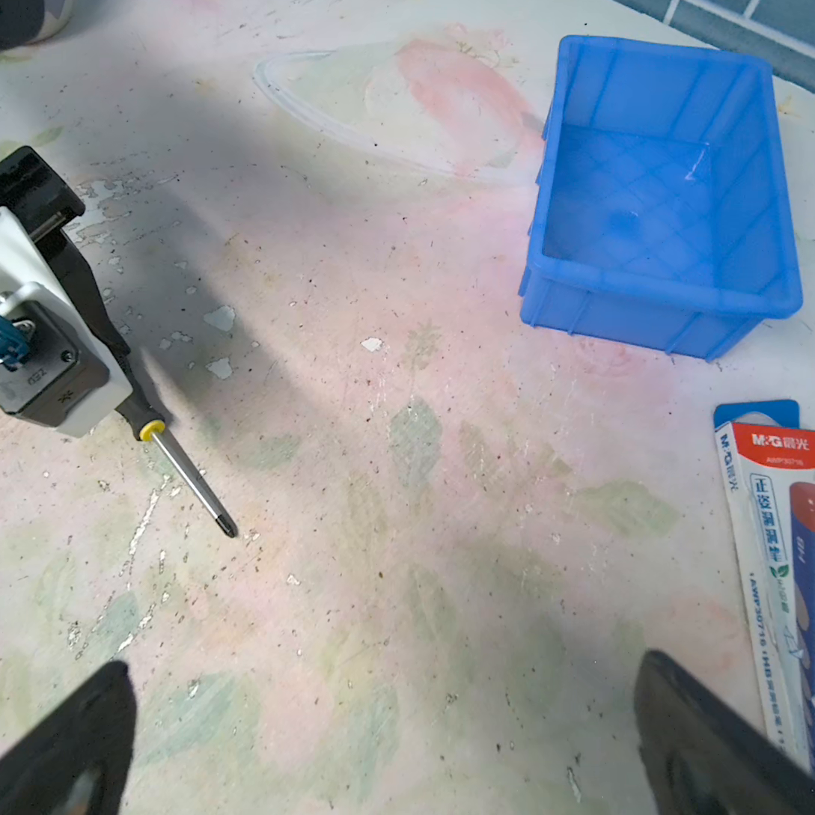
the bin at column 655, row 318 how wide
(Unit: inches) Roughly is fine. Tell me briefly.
The bin at column 655, row 318 is roughly 5 in across.

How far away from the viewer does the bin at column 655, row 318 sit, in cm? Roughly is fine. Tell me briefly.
In this image, the depth of the bin at column 655, row 318 is roughly 28 cm.

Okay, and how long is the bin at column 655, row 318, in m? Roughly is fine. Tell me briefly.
The span of the bin at column 655, row 318 along its longest direction is 0.20 m.

